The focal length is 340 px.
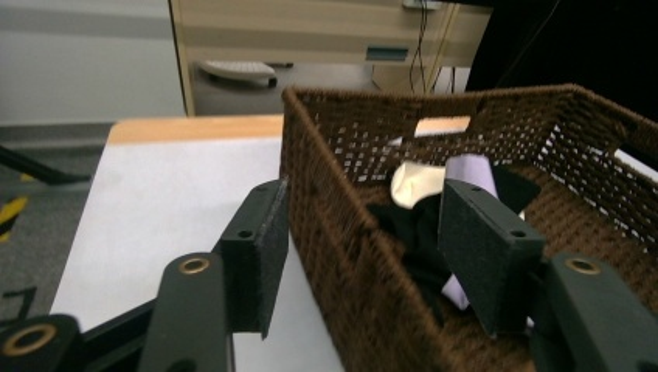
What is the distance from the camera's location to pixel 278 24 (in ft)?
4.413

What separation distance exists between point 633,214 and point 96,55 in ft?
4.960

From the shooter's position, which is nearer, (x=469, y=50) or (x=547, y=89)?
(x=547, y=89)

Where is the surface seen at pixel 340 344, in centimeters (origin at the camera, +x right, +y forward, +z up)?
(0.9, 23.5, -11.2)

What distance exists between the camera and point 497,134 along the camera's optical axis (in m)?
0.418

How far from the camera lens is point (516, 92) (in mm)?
391

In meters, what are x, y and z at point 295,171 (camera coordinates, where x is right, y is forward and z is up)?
(-0.027, 0.283, 0.012)

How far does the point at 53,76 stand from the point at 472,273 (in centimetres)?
156.1

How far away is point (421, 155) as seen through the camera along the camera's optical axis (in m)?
0.393

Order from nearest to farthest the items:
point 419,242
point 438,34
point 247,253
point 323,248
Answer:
point 247,253, point 323,248, point 419,242, point 438,34

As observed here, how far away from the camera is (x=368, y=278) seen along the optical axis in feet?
0.590

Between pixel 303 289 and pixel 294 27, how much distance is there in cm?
131.8

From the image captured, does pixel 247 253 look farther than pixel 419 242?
No

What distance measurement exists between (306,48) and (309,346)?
1397 millimetres

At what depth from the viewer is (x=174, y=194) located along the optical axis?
344mm

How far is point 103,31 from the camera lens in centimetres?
115.4

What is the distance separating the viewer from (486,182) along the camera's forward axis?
30.7 centimetres
